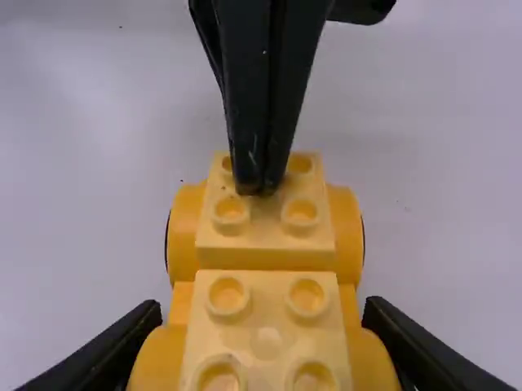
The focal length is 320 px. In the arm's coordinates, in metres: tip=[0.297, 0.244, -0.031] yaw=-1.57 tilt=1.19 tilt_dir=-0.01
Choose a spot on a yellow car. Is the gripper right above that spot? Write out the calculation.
Yellow car: pixel (265, 253)
Where the gripper would land: (264, 316)
Error right in the picture ~ -0.001 m
Error up in the picture ~ 0.001 m
Picture right, in the arm's axes = (cos(yaw), sin(yaw)) = (cos(-1.57), sin(-1.57)) = (0.001, -1.000)
Picture up, in the arm's axes = (-sin(yaw), cos(yaw)) = (1.000, 0.001)
Move = error right * picture right + error up * picture up = -0.001 * (0.001, -1.000) + 0.001 * (1.000, 0.001) = (0.001, 0.001) m
Goal = tip + move = (0.297, 0.244) + (0.001, 0.001) = (0.298, 0.245) m
Distance to move = sqrt(0.001**2 + 0.001**2) = 0.001 m
Lined up (within 0.02 m)? 0.001 < 0.02, so yes
